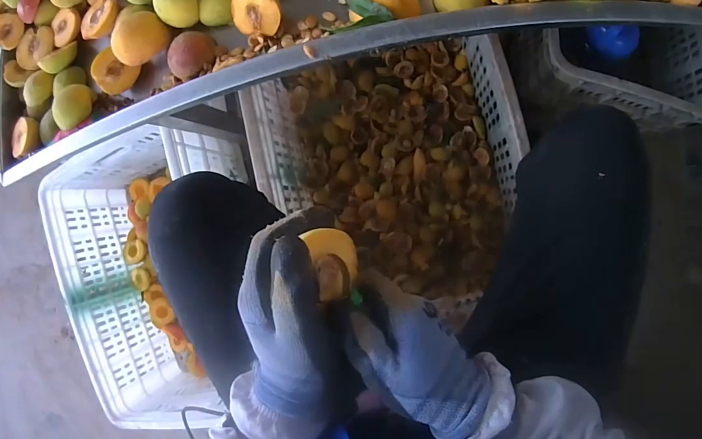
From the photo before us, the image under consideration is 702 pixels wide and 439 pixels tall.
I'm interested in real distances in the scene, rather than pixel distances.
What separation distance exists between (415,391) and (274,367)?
9.4cm

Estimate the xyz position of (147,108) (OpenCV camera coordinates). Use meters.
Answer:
(-0.208, -0.120, 0.365)

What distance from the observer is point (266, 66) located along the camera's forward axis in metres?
0.343

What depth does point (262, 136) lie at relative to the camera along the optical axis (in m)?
0.545

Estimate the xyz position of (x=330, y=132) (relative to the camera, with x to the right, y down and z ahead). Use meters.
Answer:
(-0.035, -0.154, 0.693)

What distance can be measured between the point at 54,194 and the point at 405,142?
2.290ft

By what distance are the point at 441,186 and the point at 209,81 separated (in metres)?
0.418

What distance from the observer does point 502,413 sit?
9.46 inches

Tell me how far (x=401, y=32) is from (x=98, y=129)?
0.343 meters

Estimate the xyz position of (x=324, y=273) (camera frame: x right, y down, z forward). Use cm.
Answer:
(-1.7, 3.4, 25.3)

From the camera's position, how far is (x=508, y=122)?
49.3cm

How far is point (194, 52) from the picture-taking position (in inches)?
14.96

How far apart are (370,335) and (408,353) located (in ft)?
0.091

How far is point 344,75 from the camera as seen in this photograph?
673 mm

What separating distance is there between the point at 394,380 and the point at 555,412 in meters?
0.144

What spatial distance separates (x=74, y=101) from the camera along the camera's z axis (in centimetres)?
38.7

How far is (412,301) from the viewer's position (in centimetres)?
26.2

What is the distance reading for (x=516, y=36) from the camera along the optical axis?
67.6 cm
